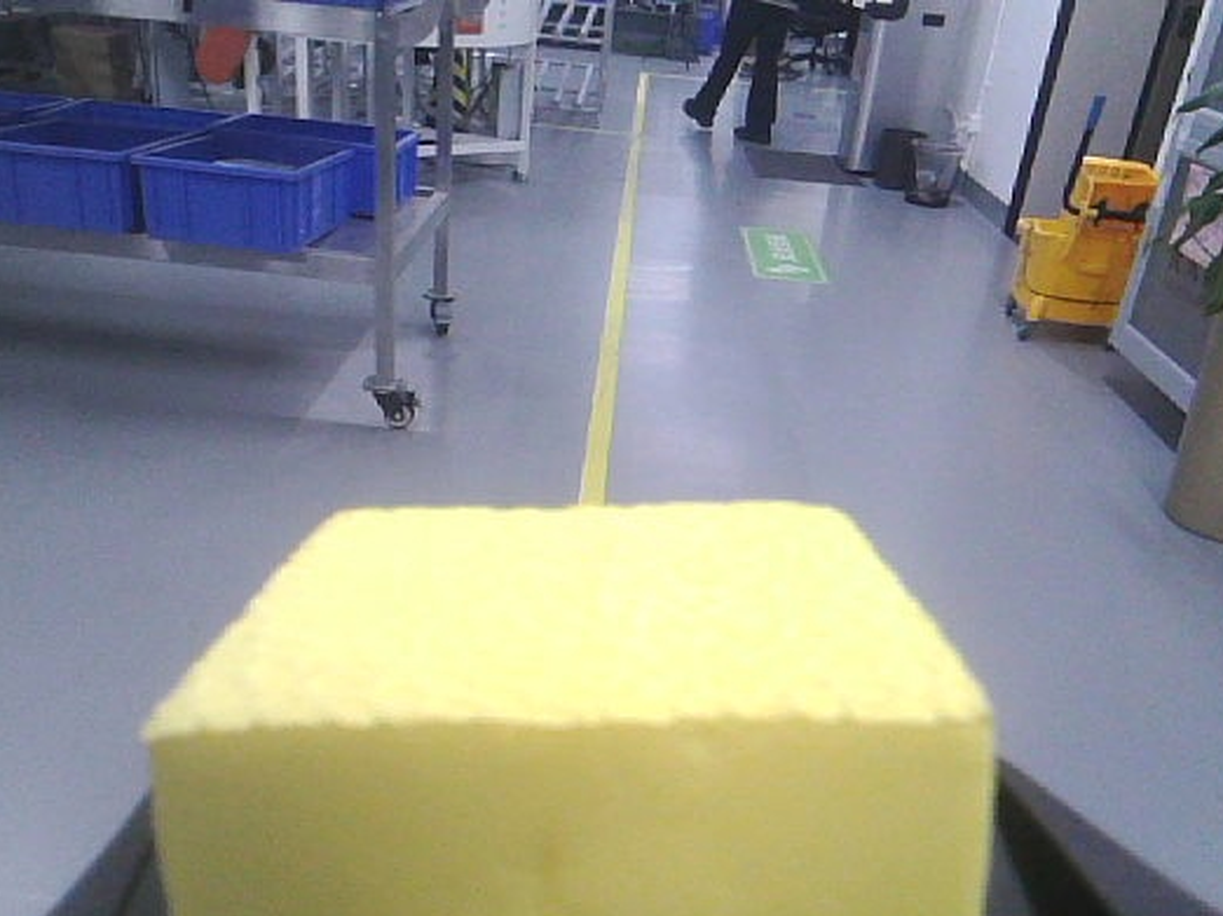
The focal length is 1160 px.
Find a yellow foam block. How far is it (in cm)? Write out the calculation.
Location: (572, 703)
Edges: (153, 812), (992, 812)
Size in the image = 992 − 153 = 839 px
True size ≈ 5.6 cm
Distance = focal length × true size / size in the image = 1160 × 5.6 / 839 = 7.7 cm
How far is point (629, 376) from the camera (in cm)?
306.4
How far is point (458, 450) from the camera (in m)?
2.56
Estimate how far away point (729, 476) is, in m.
2.55
